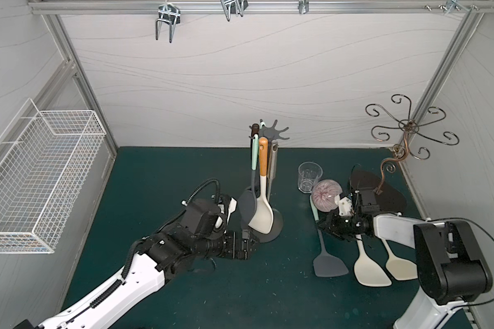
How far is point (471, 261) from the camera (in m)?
0.505
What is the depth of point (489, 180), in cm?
82.7
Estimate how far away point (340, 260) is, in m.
0.909
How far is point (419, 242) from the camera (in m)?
0.533
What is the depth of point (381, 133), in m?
0.822
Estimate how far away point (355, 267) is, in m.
0.896
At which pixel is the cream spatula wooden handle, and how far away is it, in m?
(367, 271), 0.887 m
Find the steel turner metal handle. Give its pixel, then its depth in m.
(273, 150), 0.704 m
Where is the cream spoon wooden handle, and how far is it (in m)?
(263, 222), 0.895 m
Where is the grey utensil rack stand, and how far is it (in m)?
(271, 133), 0.715 m
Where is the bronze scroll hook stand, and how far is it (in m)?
(403, 121), 0.867 m
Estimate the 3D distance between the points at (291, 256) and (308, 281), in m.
0.087
